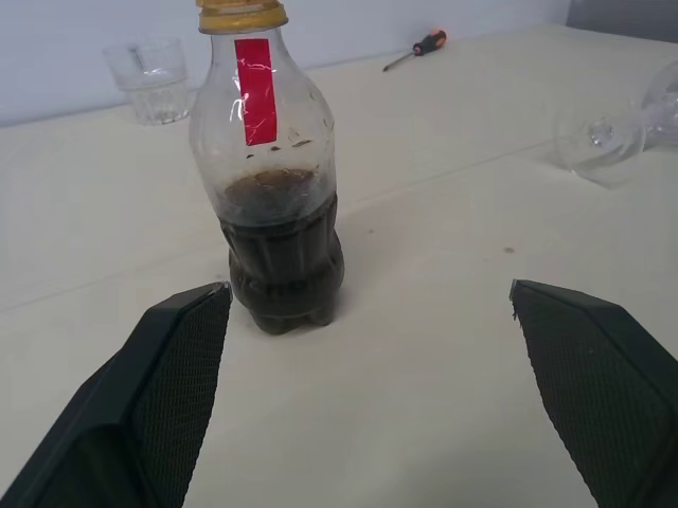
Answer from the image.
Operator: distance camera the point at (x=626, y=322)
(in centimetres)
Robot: 7.1 centimetres
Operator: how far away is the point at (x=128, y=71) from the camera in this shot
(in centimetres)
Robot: 45.7 centimetres
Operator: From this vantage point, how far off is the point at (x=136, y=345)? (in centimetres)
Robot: 6.8 centimetres
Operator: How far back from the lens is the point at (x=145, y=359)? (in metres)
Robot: 0.065 metres
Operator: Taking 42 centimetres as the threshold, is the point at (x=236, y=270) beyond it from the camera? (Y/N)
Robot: N
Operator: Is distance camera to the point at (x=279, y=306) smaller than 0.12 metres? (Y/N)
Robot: N
